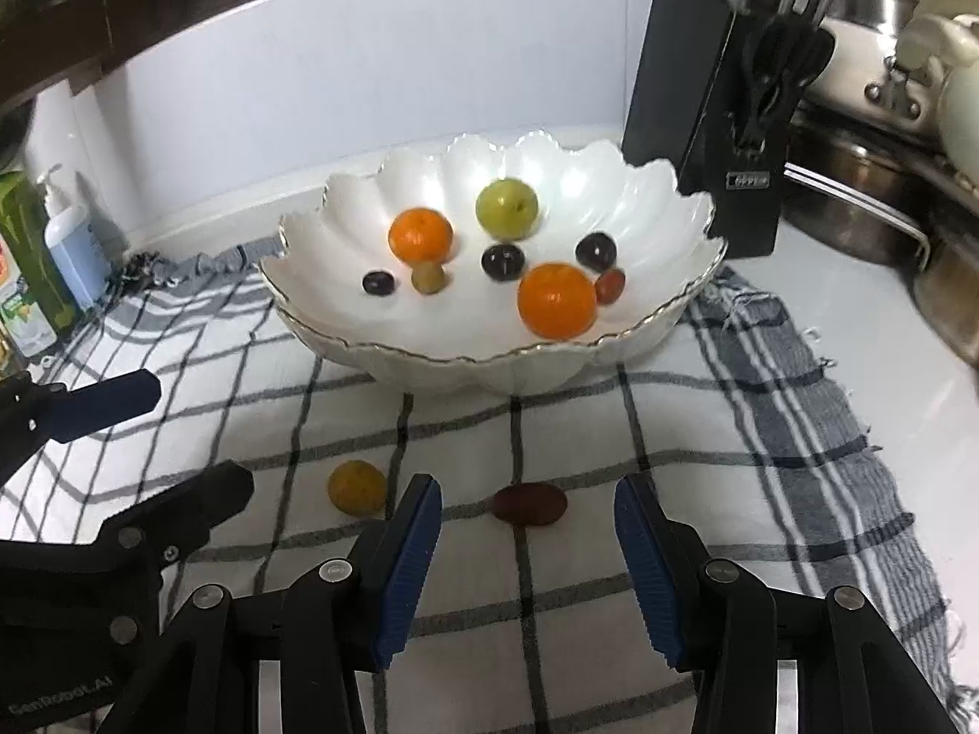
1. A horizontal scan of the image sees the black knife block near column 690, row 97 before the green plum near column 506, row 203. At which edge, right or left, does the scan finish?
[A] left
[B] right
[A] left
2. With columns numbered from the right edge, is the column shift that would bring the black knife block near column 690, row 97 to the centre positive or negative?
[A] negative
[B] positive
[B] positive
